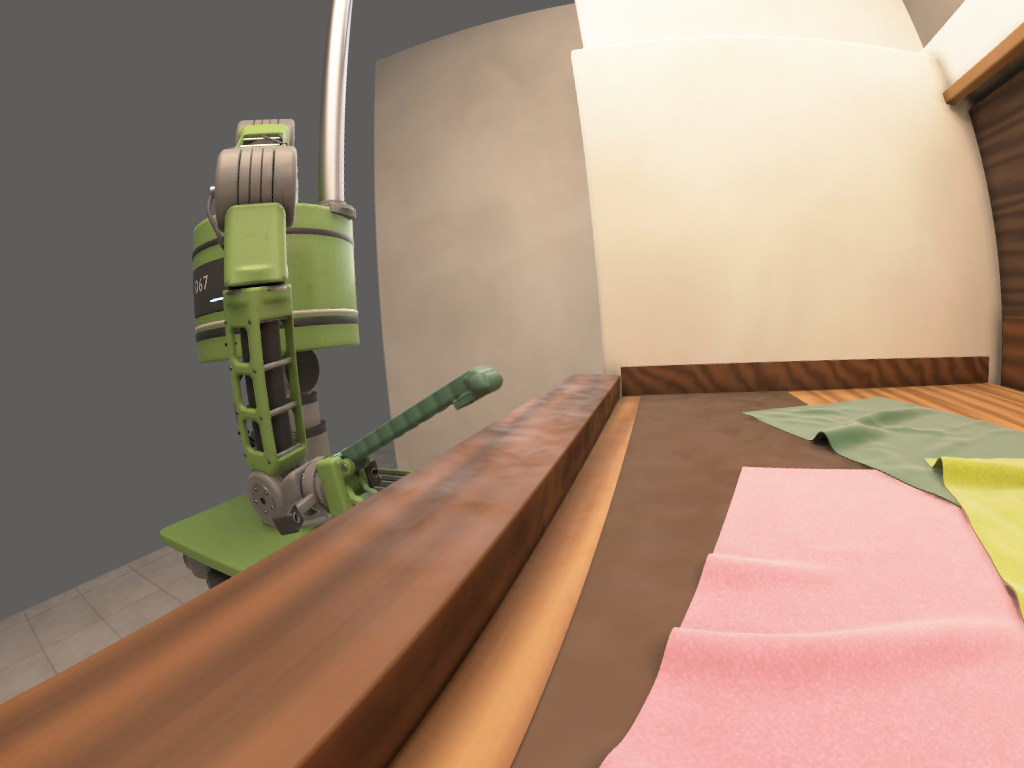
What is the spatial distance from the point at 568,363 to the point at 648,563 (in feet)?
5.164

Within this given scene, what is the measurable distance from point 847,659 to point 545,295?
173.1cm

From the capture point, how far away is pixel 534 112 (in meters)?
1.674

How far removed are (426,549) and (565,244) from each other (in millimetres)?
1676

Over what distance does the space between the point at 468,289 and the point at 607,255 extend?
1.165m

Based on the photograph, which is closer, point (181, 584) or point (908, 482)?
point (908, 482)

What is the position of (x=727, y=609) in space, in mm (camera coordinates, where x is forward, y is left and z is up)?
(177, -103, -108)

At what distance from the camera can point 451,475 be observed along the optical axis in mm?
293

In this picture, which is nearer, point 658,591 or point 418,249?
point 658,591

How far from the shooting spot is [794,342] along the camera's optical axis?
0.699 metres

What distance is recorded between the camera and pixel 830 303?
664 millimetres

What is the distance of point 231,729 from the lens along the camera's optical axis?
78 mm

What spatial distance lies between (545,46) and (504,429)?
1.966 m

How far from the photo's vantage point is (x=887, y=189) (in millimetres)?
583

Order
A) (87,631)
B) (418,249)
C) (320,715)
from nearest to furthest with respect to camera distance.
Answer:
(320,715) → (87,631) → (418,249)

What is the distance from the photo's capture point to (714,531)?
0.851 ft

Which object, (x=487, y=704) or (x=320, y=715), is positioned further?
(x=487, y=704)

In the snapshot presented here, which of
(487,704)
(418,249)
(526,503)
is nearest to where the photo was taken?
(487,704)

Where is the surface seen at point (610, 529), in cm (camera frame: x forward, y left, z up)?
(28.5, -6.6, -9.8)

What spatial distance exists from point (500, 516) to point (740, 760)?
167 mm

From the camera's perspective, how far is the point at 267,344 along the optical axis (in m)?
0.456

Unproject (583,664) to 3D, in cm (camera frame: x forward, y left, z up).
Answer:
(15.8, -3.0, -11.6)

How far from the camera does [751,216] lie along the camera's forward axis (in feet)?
2.270
